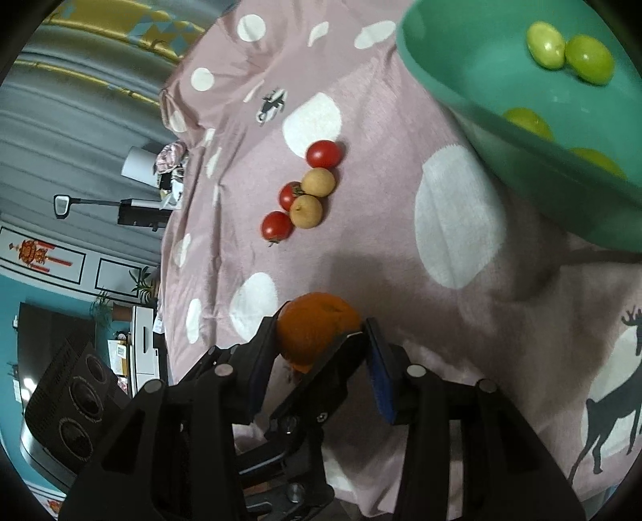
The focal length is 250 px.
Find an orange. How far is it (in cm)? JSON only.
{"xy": [311, 321], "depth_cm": 10.6}
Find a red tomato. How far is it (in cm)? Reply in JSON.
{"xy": [324, 154], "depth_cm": 18.5}
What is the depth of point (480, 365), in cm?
7.9
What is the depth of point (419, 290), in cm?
12.3
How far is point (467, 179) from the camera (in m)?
0.092
